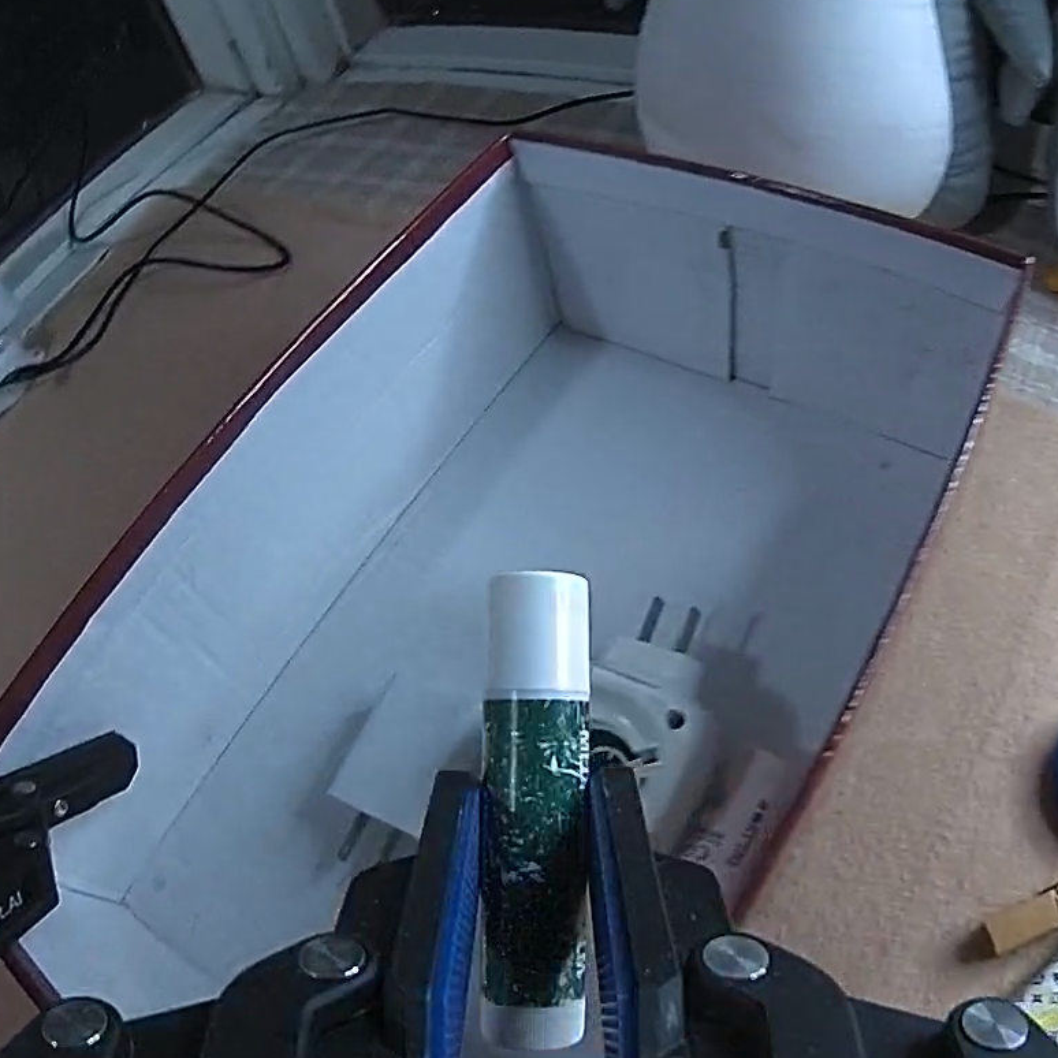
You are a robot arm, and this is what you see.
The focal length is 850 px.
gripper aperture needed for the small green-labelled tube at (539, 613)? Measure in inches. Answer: 0.5
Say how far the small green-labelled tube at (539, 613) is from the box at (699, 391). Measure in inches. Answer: 9.2
